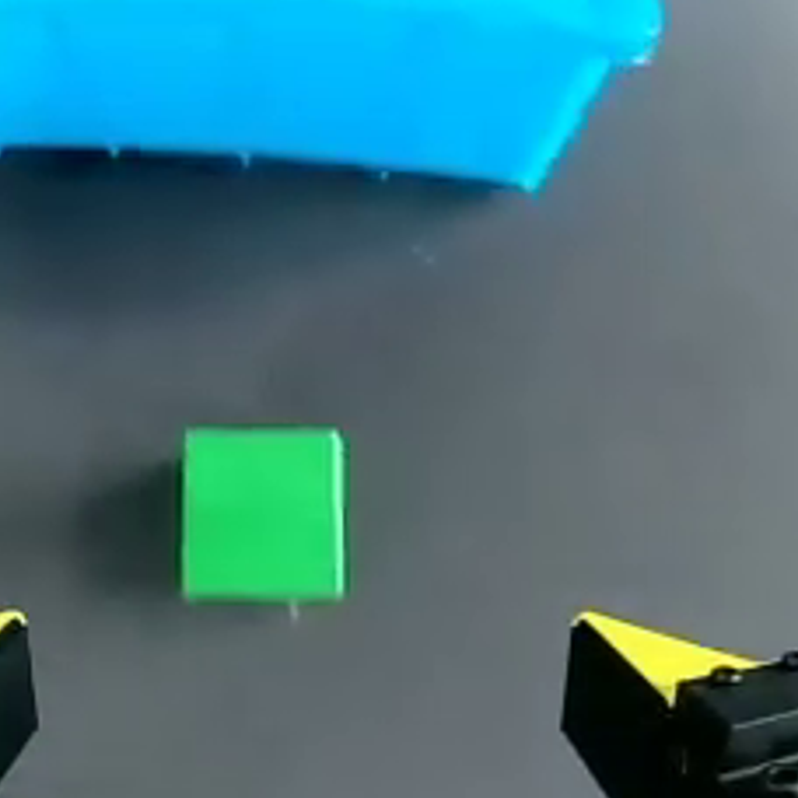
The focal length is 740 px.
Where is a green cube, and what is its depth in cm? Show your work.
Position in the image: (267, 491)
Edges: (264, 428), (264, 600)
Apparent span = 600 − 428 = 172 px
Real span ≈ 3.2 cm
Distance from the camera = focal length × real span / apparent span = 740 × 3.2 / 172 = 13.8 cm
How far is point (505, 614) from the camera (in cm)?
15.7
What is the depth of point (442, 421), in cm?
16.7
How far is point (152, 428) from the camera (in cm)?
16.7
